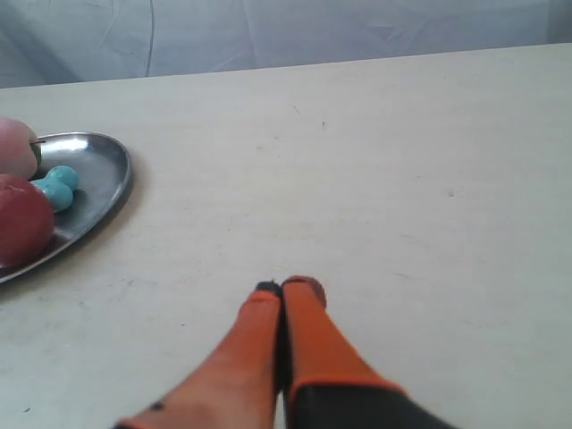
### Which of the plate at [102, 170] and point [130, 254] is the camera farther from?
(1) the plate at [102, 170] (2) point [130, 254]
(1) the plate at [102, 170]

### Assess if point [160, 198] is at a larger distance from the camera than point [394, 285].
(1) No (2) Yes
(2) Yes

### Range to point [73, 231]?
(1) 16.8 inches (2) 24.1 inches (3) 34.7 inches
(1) 16.8 inches

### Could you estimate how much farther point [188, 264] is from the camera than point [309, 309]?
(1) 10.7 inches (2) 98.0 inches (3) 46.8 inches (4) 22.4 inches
(1) 10.7 inches

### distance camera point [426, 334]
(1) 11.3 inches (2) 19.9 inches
(1) 11.3 inches

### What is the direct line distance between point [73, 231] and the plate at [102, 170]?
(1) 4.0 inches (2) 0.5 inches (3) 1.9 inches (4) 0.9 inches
(1) 4.0 inches

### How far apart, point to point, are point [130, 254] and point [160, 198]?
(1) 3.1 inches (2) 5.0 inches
(1) 3.1 inches

